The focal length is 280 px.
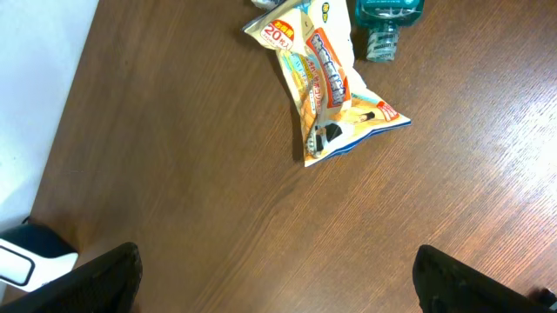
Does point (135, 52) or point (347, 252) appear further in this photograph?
point (135, 52)

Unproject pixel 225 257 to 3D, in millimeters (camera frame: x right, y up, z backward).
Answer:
(-80, -164, -451)

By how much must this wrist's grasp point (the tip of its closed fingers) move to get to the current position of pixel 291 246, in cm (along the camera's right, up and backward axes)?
(2.4, -10.0, -32.3)

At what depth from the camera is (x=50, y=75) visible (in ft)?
1.477

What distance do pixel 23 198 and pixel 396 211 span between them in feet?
2.170

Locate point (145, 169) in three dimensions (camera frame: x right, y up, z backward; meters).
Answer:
(-0.218, -0.023, -0.471)

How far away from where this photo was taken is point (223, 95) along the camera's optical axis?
0.414 meters

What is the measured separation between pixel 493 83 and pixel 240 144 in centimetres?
32.3

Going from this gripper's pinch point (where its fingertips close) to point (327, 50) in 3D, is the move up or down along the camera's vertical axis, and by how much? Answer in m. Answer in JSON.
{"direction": "up", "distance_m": 0.145}

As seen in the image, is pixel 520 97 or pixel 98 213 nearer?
pixel 520 97

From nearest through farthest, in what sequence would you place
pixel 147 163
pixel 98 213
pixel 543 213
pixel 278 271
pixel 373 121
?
pixel 373 121, pixel 543 213, pixel 278 271, pixel 147 163, pixel 98 213

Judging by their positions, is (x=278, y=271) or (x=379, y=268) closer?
(x=379, y=268)

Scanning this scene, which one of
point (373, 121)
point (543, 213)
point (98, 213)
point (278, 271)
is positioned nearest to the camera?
point (373, 121)

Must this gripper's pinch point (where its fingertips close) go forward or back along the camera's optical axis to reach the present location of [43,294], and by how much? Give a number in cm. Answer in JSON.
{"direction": "back", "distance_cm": 3.4}

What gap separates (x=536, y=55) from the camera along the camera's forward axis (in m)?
0.305

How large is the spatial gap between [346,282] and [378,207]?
0.121 meters

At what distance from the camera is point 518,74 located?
1.023 ft

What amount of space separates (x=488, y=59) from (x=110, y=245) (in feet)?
2.111

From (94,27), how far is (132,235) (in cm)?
35.8

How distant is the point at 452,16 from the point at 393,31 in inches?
2.92

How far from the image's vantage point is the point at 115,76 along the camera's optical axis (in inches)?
18.21

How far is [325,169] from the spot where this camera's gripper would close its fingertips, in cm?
30.1

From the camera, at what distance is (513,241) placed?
1.104ft

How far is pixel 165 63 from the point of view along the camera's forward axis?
433mm

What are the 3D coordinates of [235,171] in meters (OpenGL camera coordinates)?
(-0.061, -0.024, -0.425)

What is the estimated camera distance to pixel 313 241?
40.7 centimetres

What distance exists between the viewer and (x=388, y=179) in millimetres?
366
